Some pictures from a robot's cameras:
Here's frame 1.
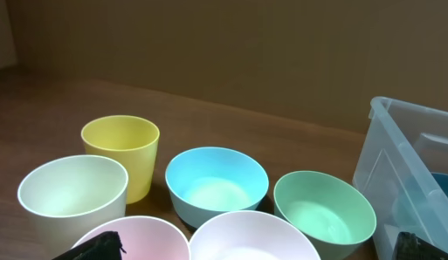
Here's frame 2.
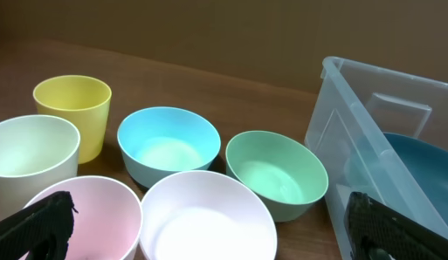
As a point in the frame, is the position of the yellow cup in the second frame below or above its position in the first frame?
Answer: Above.
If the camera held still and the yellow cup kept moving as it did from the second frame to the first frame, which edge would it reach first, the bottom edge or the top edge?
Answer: The bottom edge.
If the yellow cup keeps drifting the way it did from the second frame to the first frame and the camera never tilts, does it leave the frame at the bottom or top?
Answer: Bottom.
